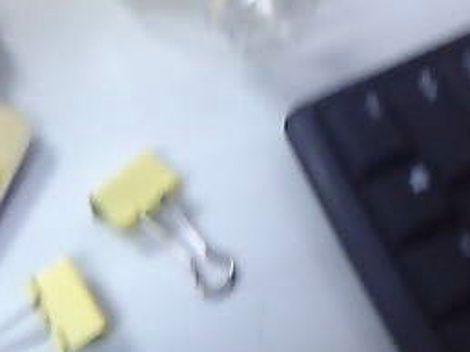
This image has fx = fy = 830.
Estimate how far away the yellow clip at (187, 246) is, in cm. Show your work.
Actual size ≈ 5.0 cm
Opposite edges: (117, 176), (231, 289)
Size in the image = √((231 - 117)² + (289 - 176)²) = 161 px
Distance = focal length · actual size / size in the image = 830 · 5.0 / 161 = 25.8 cm
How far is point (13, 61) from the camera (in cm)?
28.2
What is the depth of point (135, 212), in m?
0.25
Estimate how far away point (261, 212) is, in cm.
26.5
